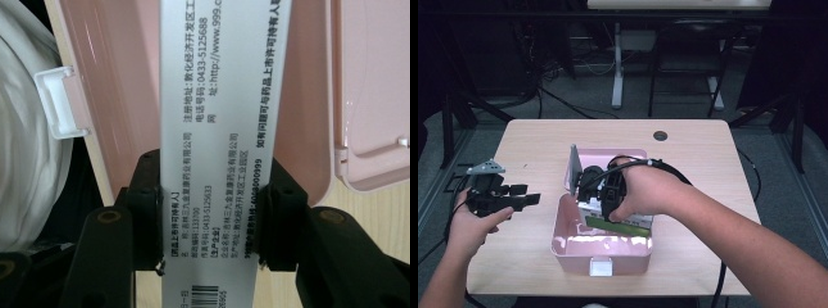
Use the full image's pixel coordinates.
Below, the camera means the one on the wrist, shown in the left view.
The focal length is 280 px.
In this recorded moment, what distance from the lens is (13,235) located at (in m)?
0.313

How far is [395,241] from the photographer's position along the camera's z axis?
1.325ft

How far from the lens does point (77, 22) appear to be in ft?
0.554

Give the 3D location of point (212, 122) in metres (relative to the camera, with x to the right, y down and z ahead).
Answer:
(0.002, -0.008, 0.075)

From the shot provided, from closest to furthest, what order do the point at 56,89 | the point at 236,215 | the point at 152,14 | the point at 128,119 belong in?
the point at 236,215
the point at 56,89
the point at 152,14
the point at 128,119

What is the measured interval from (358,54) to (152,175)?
0.191 metres

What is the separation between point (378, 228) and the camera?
393 millimetres

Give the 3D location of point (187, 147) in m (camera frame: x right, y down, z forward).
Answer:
(-0.005, -0.002, 0.076)

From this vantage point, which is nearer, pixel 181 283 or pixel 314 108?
pixel 181 283

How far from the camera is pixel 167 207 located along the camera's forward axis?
8.1cm

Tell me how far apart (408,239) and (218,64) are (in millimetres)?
455

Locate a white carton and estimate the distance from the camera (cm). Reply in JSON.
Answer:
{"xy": [223, 147], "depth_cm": 7.7}

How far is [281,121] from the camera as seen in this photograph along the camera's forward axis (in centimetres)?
25.4

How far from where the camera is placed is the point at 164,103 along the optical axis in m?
0.072

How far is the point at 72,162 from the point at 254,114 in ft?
1.113

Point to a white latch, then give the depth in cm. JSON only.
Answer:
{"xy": [59, 102], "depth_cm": 18.1}

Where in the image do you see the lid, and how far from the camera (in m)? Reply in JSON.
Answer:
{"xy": [390, 90], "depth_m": 0.236}

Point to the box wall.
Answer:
(101, 82)

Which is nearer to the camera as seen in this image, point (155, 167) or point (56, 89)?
point (155, 167)

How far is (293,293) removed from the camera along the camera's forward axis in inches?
15.69

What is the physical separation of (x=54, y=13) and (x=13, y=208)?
215 millimetres
